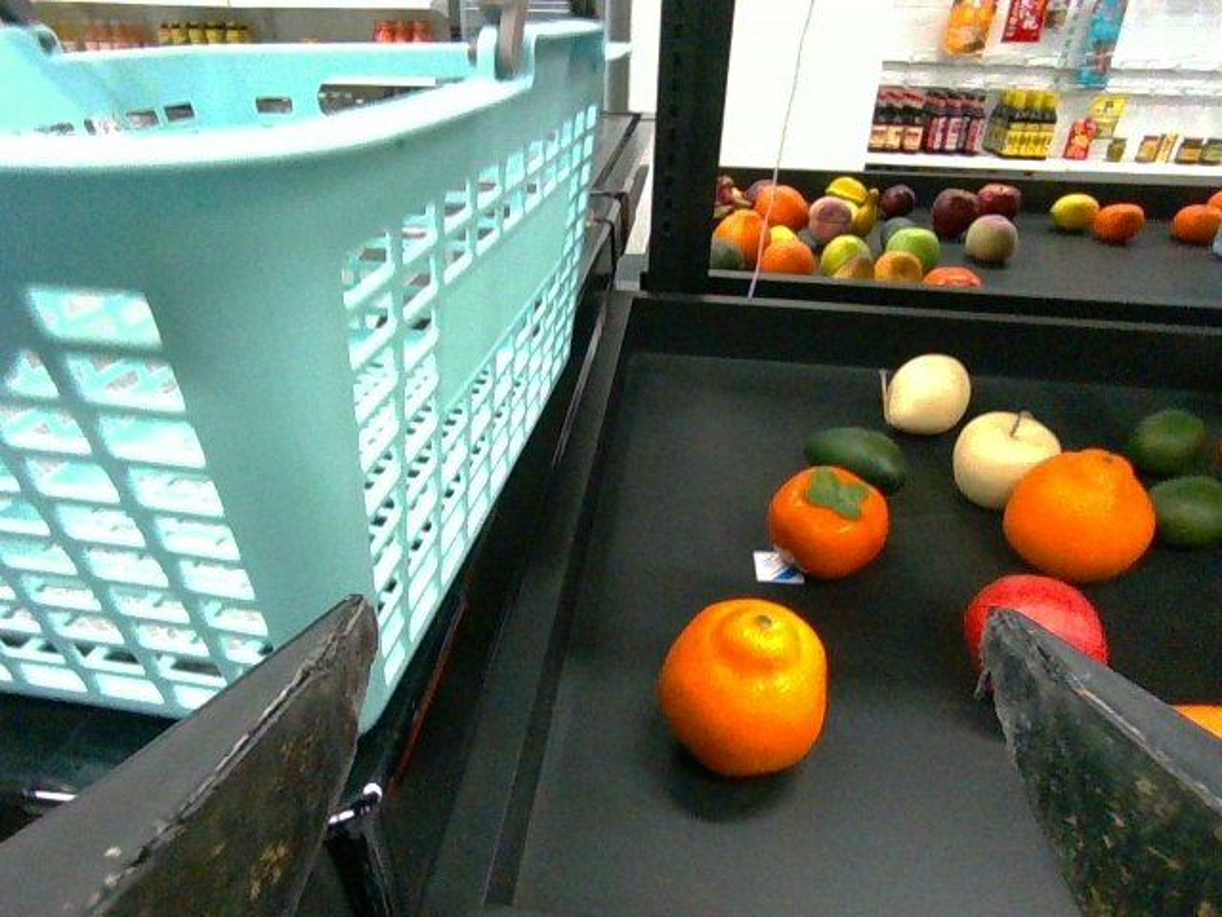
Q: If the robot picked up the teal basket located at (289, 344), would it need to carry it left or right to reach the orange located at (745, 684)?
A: right
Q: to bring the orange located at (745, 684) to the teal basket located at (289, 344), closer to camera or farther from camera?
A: closer
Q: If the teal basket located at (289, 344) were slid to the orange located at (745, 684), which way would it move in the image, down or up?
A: down
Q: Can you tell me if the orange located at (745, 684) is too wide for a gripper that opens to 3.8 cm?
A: Yes
